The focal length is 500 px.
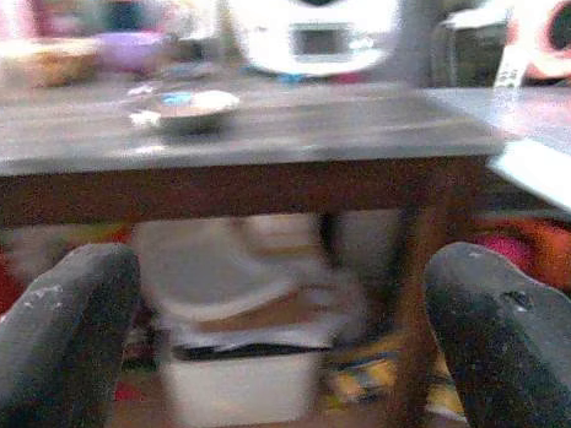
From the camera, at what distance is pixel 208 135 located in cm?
57.7

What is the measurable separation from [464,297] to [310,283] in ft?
3.259

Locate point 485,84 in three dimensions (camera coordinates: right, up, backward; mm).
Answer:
(386, 251, -1007)

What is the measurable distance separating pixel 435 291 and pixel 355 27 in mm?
904

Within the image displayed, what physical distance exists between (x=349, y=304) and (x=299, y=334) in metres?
0.165

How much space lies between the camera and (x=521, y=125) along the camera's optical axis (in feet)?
2.185

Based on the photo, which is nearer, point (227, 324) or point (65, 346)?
point (65, 346)

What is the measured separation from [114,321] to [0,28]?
0.847m

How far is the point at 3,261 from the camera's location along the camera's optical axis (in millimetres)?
830

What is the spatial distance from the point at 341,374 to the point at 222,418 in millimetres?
264

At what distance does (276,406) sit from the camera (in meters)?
0.988

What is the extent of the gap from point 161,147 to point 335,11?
543 mm

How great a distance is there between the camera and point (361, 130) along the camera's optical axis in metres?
0.605

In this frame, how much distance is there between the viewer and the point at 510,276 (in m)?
0.085

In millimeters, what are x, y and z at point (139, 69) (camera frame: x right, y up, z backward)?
(-274, 270, -932)

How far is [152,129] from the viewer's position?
57.0 centimetres

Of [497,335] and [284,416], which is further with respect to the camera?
[284,416]

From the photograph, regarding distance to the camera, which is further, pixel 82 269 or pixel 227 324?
pixel 227 324

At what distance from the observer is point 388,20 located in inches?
36.87

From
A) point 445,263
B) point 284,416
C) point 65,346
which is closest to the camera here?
point 65,346

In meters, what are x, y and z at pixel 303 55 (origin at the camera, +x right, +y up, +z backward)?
(0.031, 0.276, -0.896)

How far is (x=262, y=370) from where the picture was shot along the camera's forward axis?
0.930 m

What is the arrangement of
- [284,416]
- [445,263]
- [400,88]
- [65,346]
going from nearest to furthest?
[65,346], [445,263], [400,88], [284,416]
